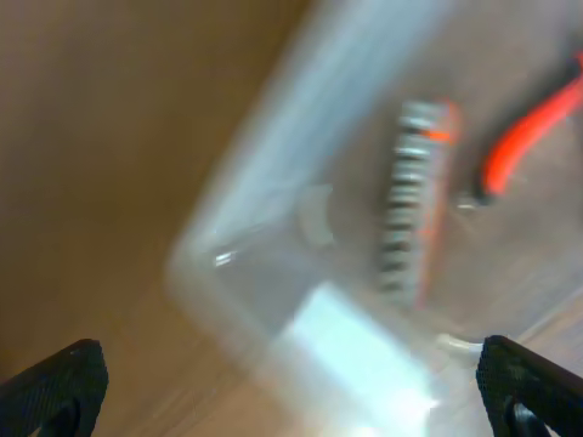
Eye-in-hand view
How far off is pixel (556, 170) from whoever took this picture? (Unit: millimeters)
217
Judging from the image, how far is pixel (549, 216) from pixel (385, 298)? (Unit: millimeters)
108
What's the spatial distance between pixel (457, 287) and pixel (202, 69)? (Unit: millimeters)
225
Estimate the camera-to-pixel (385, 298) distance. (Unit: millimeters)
263
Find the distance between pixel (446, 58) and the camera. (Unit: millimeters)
225
